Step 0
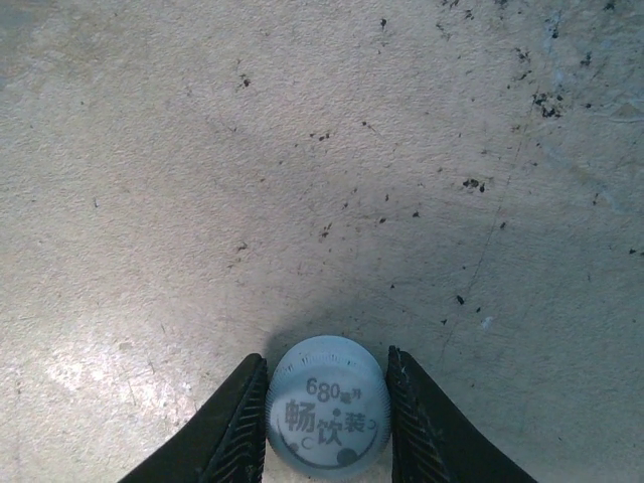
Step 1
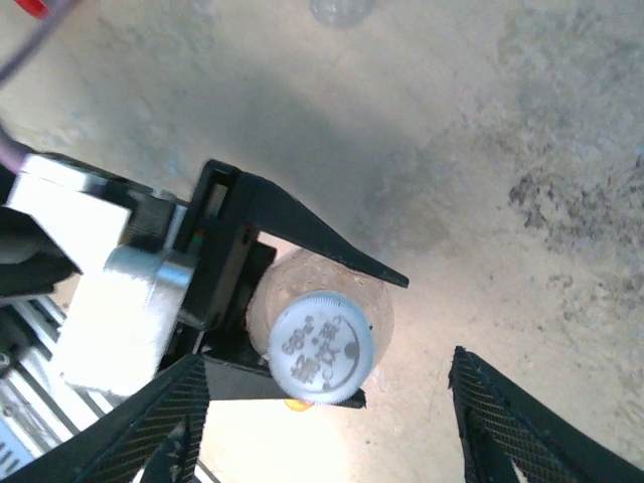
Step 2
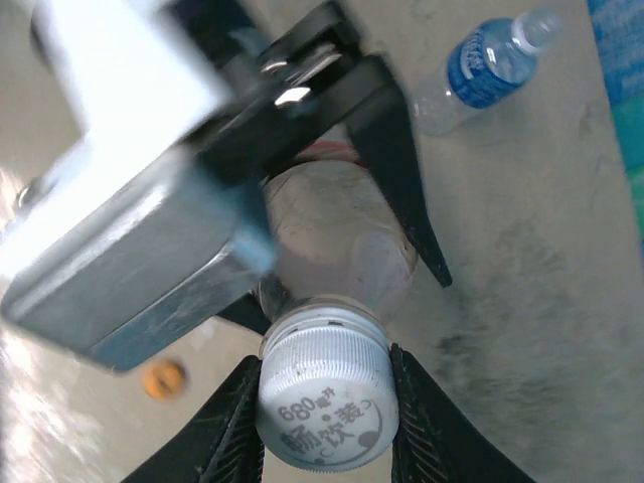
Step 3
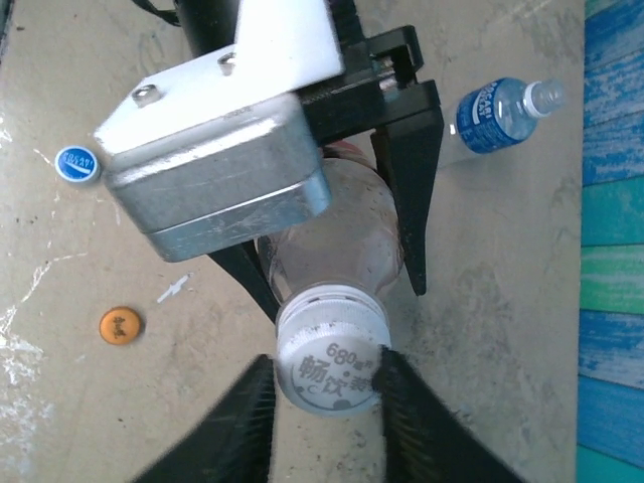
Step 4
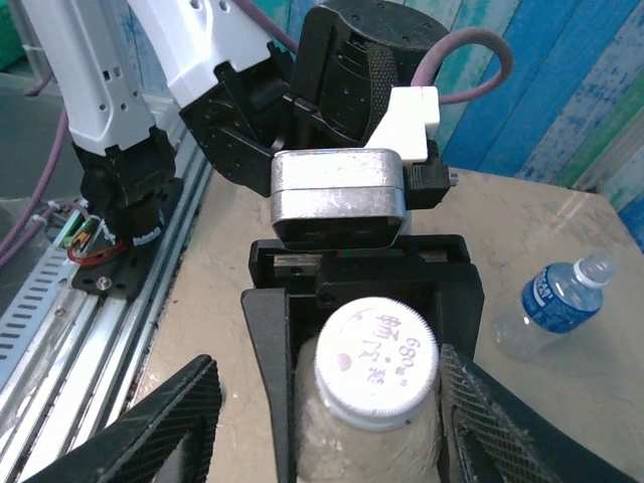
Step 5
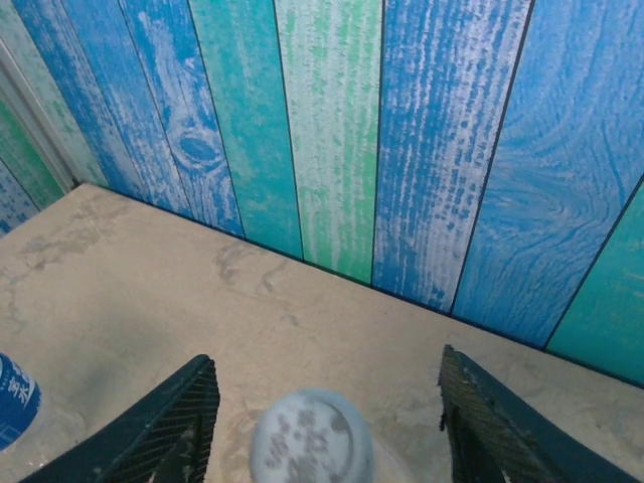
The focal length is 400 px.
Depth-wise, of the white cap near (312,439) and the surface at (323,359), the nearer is the white cap near (312,439).
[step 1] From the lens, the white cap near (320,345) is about 11 centimetres away.
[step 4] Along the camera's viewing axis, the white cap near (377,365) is 9 centimetres out.
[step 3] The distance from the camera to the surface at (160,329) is 33 centimetres.
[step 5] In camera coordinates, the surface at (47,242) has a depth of 55 centimetres.
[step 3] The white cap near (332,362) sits 10 centimetres from the camera.
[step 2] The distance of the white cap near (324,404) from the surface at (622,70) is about 67 centimetres.
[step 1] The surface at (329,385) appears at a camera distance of 10 centimetres.
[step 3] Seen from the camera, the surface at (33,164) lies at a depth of 31 centimetres.
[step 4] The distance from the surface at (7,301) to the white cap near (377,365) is 47 centimetres.
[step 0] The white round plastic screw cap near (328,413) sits 9 centimetres from the camera.
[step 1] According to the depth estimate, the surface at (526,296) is 36 centimetres from the camera.
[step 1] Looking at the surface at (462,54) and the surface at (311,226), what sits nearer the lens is the surface at (311,226).
